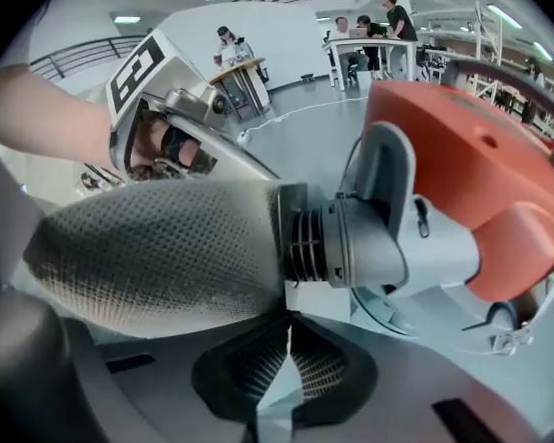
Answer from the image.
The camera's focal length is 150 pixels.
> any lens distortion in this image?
Yes, it has a strong wide-angle fisheye look, with the room curving and stretching toward the edges.
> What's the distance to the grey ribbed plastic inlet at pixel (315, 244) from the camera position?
about 3.1 inches
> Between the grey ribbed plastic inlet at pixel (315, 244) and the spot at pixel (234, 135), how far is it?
about 88.9 inches
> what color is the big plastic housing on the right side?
It's orange-red.
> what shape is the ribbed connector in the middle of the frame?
It's roughly cylindrical, with rings running around it.
